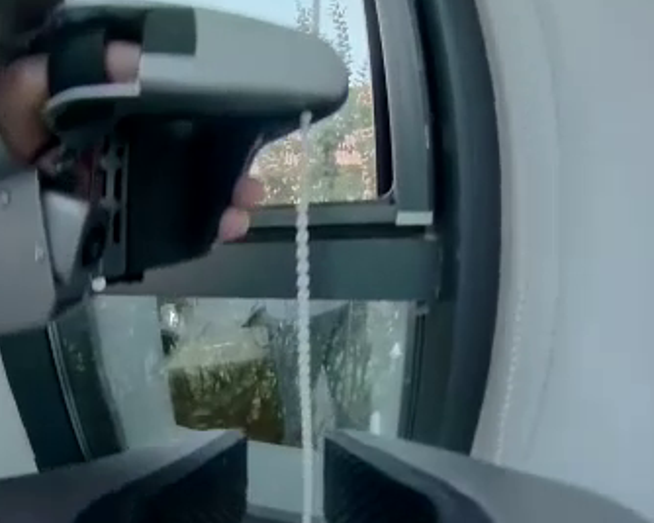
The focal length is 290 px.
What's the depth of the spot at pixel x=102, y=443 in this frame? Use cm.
52.9 cm
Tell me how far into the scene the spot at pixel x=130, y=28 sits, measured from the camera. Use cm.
8.0 cm
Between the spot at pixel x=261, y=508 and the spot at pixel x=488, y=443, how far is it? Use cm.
58.4 cm
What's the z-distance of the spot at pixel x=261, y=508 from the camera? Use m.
0.526 m
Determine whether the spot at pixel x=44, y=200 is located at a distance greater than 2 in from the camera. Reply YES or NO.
YES
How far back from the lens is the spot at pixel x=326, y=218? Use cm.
27.6 cm
